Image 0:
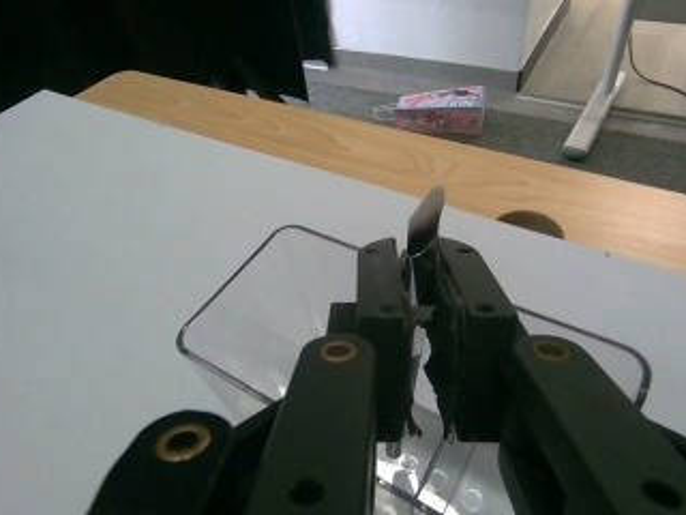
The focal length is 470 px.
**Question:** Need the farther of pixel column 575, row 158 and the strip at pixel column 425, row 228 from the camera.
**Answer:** Pixel column 575, row 158.

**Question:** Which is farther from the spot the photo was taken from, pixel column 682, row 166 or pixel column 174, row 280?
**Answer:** Pixel column 682, row 166.

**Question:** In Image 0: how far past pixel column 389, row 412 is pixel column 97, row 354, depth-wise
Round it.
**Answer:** 20 cm.

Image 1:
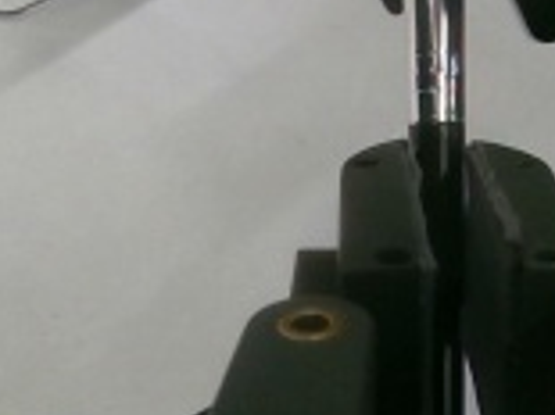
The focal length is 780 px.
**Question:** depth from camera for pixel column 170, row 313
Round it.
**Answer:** 21 cm.

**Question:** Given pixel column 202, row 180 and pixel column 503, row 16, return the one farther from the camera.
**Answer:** Pixel column 503, row 16.

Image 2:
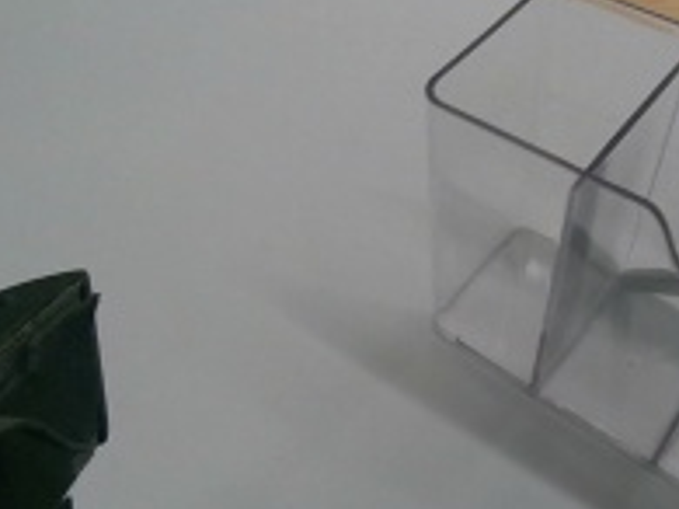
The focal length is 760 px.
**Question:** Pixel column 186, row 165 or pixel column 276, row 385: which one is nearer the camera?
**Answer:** Pixel column 276, row 385.

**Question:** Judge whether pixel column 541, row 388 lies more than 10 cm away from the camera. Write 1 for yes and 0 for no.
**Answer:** 1

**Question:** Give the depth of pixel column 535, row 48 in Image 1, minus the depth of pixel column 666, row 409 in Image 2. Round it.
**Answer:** 12 cm.

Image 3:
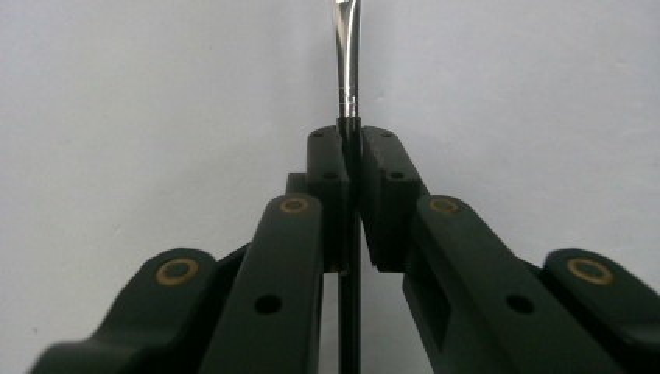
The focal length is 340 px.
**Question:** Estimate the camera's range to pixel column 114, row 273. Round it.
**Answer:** 13 cm.

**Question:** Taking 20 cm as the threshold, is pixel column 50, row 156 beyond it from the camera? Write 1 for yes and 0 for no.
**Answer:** 0

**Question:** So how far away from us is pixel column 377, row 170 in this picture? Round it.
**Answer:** 9 cm.

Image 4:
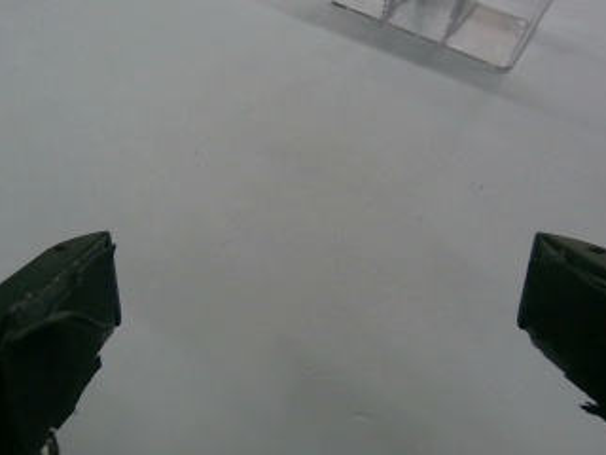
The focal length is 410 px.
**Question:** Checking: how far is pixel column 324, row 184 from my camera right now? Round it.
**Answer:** 21 cm.

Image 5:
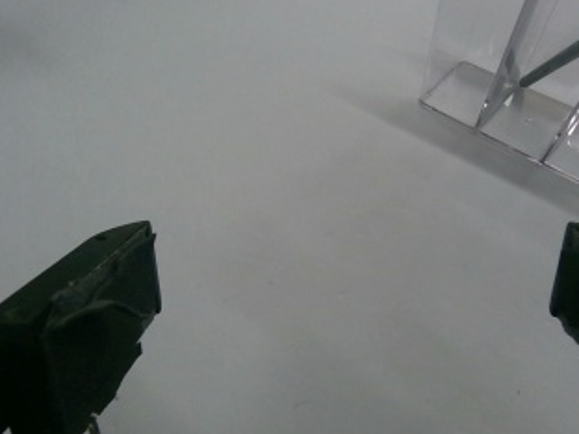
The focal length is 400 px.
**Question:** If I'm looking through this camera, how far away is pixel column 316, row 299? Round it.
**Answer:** 19 cm.

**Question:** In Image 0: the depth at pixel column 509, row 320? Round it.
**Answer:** 8 cm.

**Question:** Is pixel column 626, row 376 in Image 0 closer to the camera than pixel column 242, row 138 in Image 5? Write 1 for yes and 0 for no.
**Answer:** 1

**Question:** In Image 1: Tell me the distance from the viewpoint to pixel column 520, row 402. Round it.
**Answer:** 8 cm.

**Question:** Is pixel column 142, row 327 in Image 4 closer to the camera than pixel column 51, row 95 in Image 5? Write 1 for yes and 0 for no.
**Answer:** 1

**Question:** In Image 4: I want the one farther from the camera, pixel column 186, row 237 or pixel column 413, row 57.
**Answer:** Pixel column 413, row 57.

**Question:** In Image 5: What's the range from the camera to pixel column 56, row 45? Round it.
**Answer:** 33 cm.

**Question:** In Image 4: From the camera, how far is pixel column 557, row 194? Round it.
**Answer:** 21 cm.

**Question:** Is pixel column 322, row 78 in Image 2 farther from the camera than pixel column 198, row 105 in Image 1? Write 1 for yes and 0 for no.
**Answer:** 1

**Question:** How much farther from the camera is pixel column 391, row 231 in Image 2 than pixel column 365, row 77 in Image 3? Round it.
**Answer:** 16 cm.

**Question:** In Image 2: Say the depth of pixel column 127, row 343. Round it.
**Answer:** 27 cm.

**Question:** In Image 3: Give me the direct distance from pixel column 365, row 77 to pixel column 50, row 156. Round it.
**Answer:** 12 cm.

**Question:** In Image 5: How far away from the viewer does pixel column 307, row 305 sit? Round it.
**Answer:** 19 cm.

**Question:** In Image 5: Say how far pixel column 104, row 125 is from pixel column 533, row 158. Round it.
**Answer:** 27 cm.

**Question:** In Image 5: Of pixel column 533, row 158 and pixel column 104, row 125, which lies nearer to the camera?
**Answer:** Pixel column 533, row 158.

